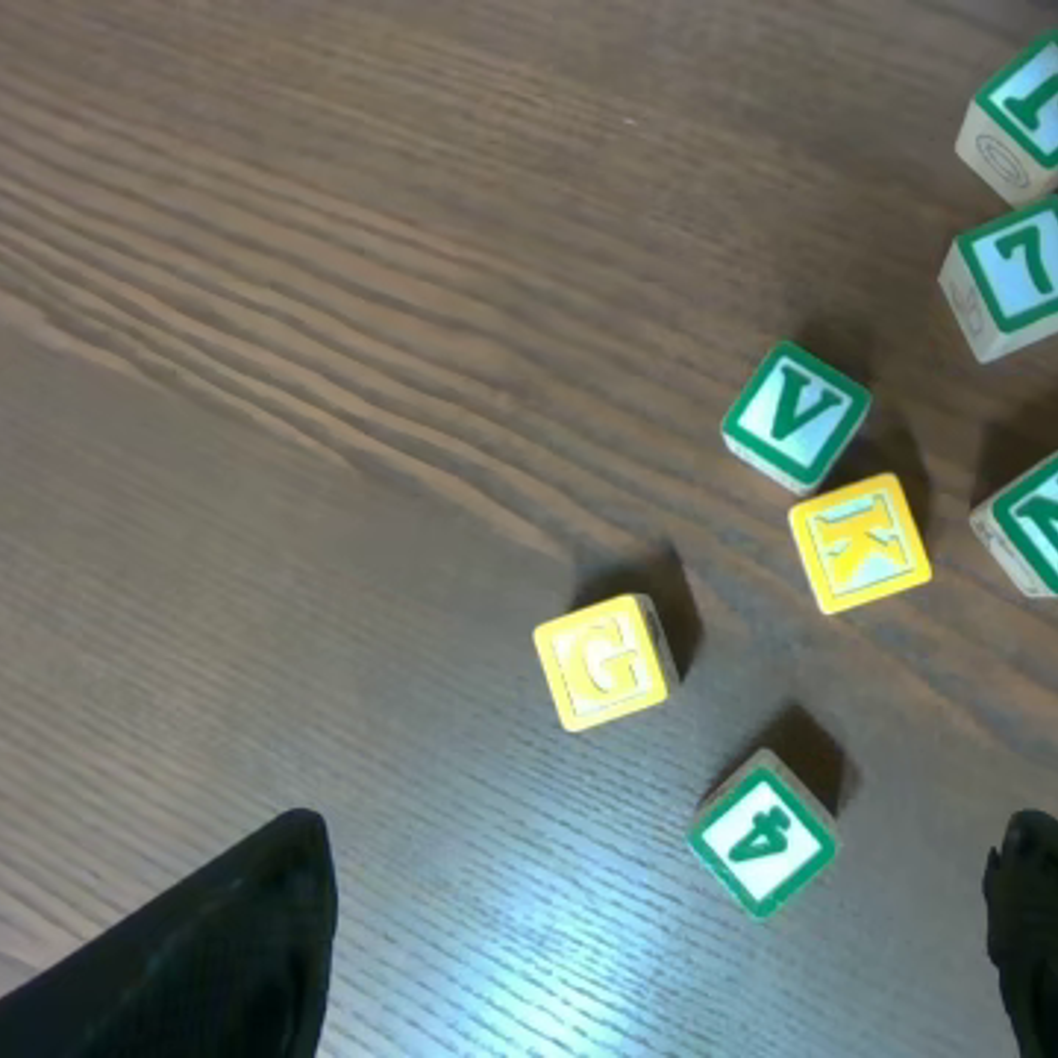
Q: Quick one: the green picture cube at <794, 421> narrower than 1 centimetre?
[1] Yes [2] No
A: 2
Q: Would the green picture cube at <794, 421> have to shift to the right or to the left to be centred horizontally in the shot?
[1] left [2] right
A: 1
